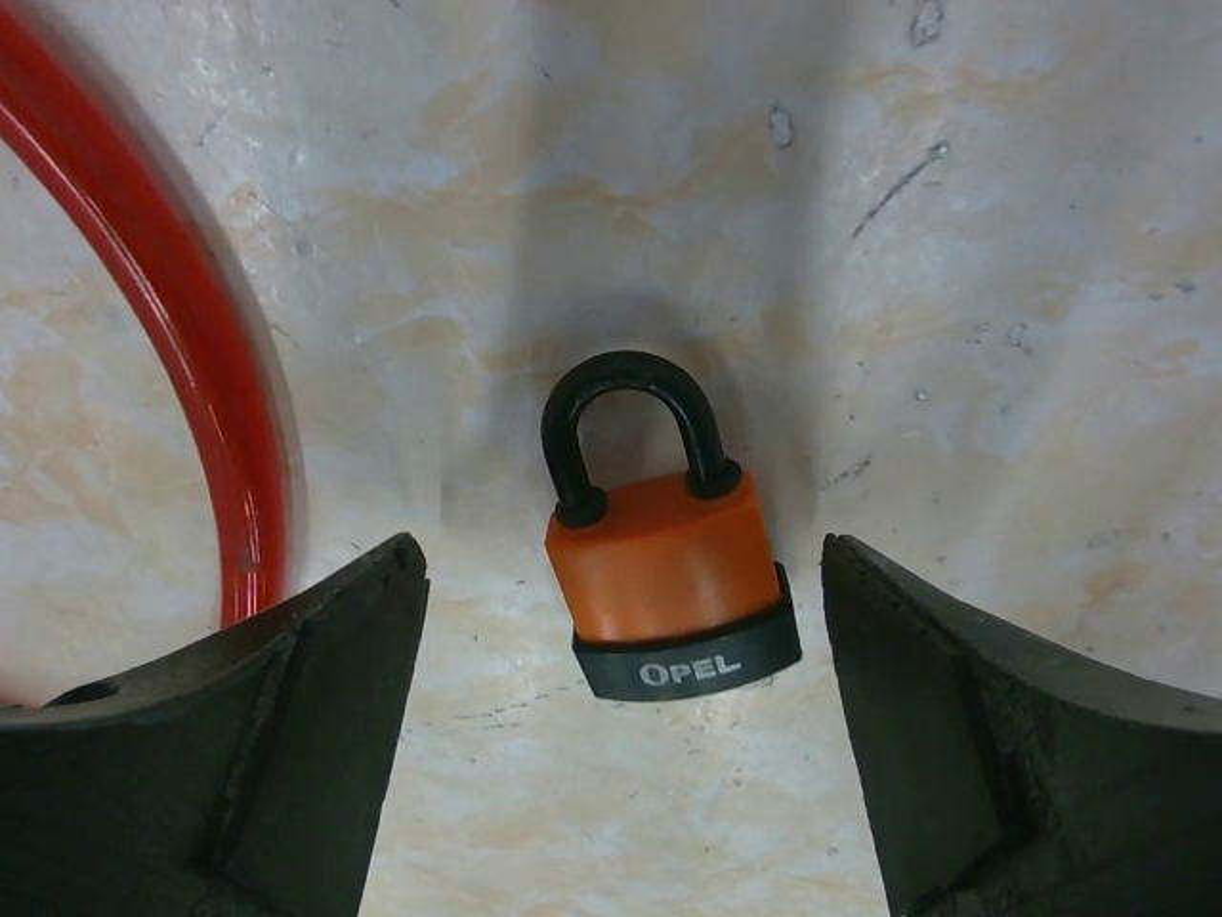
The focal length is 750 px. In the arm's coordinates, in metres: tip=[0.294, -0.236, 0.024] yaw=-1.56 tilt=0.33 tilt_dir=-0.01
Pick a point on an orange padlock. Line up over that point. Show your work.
Orange padlock: at (669, 574)
Where the gripper would land: (625, 555)
Offset right in the image ≈ 0.008 m
Offset up in the image ≈ 0.003 m
Image right, in the arm's axes = (cos(yaw), sin(yaw)) = (cos(-1.56), sin(-1.56)) = (0.011, -1.000)
Image up, in the arm's axes = (-sin(yaw), cos(yaw)) = (1.000, 0.011)
Move = offset right * image right + offset up * image up = 0.008 * (0.011, -1.000) + 0.003 * (1.000, 0.011) = (0.003, -0.008) m
Goal = tip + move = (0.294, -0.236) + (0.003, -0.008) = (0.297, -0.244) m
Distance to move = sqrt(0.003^2 + (-0.008)^2) = 0.009 m
Lined up to begin with (within 0.02 m)? 0.009 < 0.02, so yes
